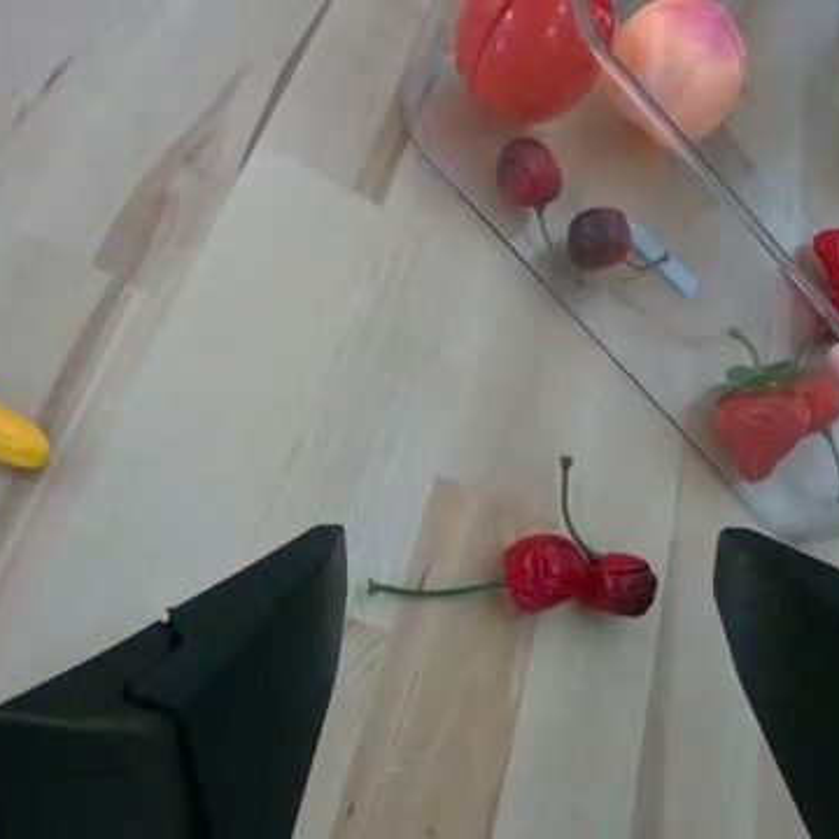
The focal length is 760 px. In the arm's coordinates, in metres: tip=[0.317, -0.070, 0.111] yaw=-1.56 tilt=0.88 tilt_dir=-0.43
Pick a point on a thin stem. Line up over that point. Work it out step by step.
Thin stem: at (497, 583)
Where the gripper would land: (315, 651)
Error right in the image ~ 0.052 m
Error up in the image ~ 0.022 m
Image right, in the arm's axes = (cos(yaw), sin(yaw)) = (cos(-1.56), sin(-1.56)) = (0.011, -1.000)
Image up, in the arm's axes = (-sin(yaw), cos(yaw)) = (1.000, 0.011)
Move = error right * image right + error up * image up = 0.052 * (0.011, -1.000) + 0.022 * (1.000, 0.011) = (0.023, -0.052) m
Goal = tip + move = (0.317, -0.070) + (0.023, -0.052) = (0.340, -0.122) m
Length of the move = sqrt(0.023**2 + (-0.052)**2) = 0.057 m
Lined up already (within 0.02 m)? 0.057 >= 0.02, so no
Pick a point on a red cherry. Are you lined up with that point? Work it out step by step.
Red cherry: at (530, 173)
Where the gripper would land: (315, 651)
Error right in the image ~ 0.056 m
Error up in the image ~ 0.162 m
Image right, in the arm's axes = (cos(yaw), sin(yaw)) = (cos(-1.56), sin(-1.56)) = (0.011, -1.000)
Image up, in the arm's axes = (-sin(yaw), cos(yaw)) = (1.000, 0.011)
Move = error right * image right + error up * image up = 0.056 * (0.011, -1.000) + 0.162 * (1.000, 0.011) = (0.163, -0.054) m
Goal = tip + move = (0.317, -0.070) + (0.163, -0.054) = (0.480, -0.124) m
Length of the move = sqrt(0.163**2 + (-0.054)**2) = 0.172 m
Lined up (within 0.02 m)? 0.172 >= 0.02, so no
